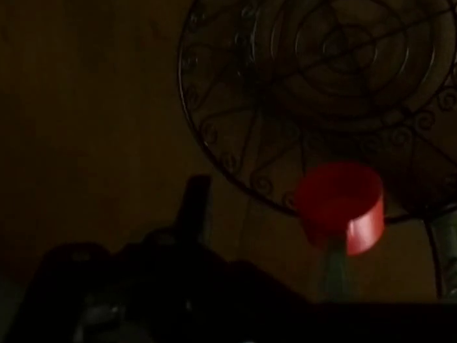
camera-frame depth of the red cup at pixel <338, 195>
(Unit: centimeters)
28.5 centimeters.
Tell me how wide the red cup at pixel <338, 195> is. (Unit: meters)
0.050 meters.
